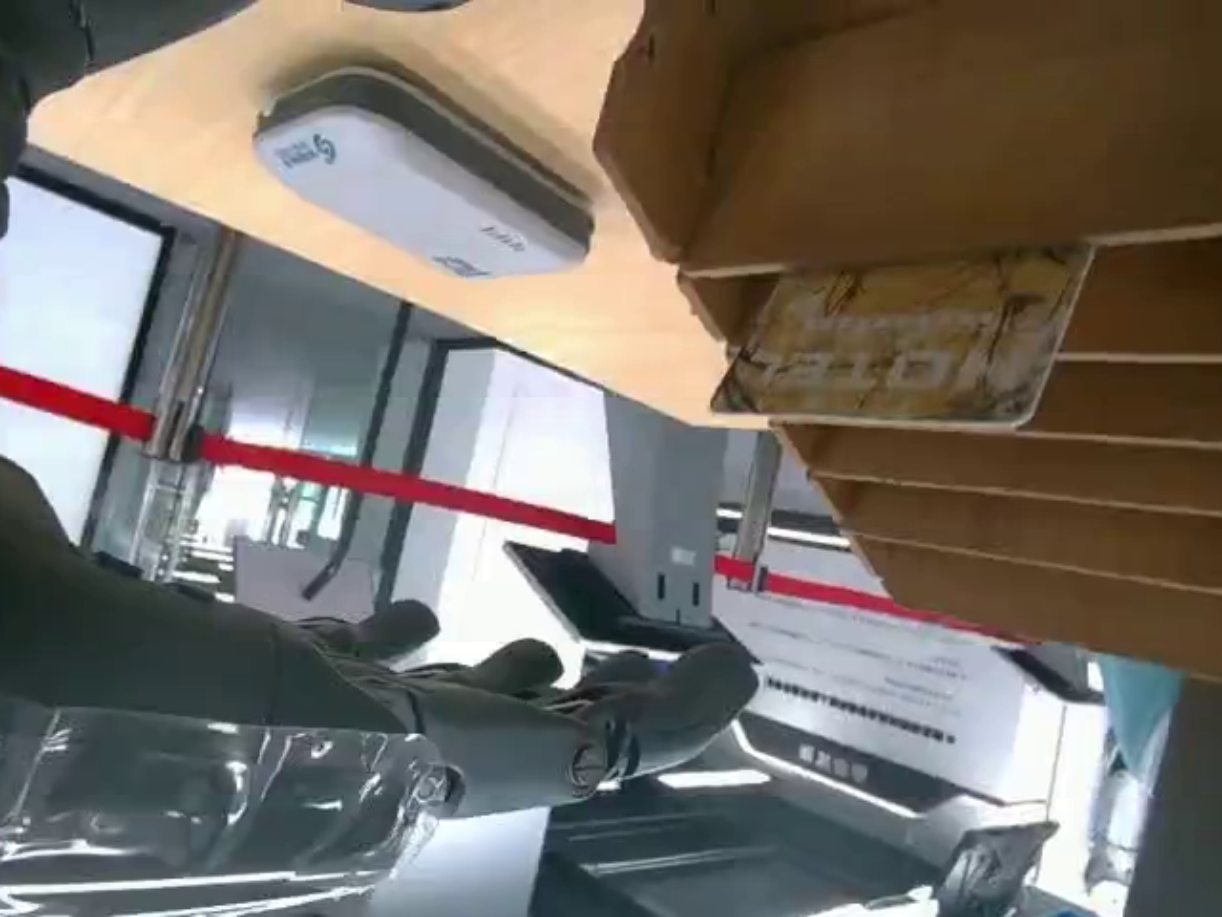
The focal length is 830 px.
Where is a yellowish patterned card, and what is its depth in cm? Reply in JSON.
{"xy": [896, 342], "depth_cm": 12.4}
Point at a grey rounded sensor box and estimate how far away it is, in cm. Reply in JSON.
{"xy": [421, 174], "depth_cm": 29.7}
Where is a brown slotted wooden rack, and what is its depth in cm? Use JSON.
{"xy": [1051, 136], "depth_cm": 12.2}
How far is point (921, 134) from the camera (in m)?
0.14
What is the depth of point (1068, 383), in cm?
15.2
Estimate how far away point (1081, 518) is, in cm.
18.4
